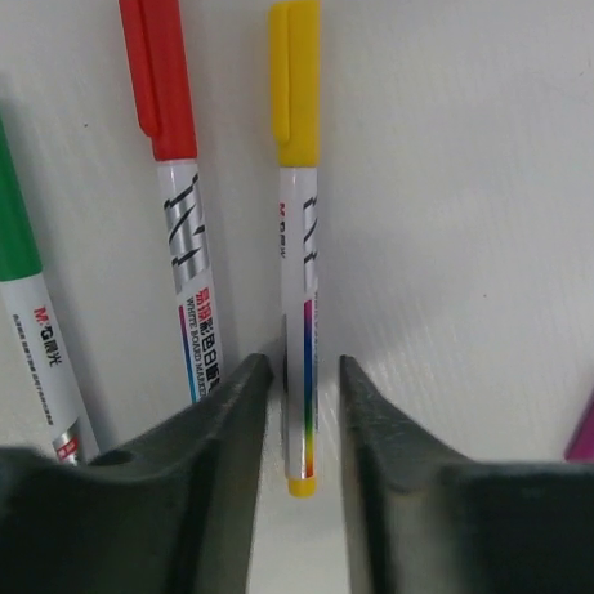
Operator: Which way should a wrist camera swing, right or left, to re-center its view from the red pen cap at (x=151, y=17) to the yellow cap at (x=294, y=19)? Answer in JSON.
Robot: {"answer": "right"}
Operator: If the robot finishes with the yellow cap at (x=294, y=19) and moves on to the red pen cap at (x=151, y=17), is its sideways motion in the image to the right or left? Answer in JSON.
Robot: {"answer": "left"}
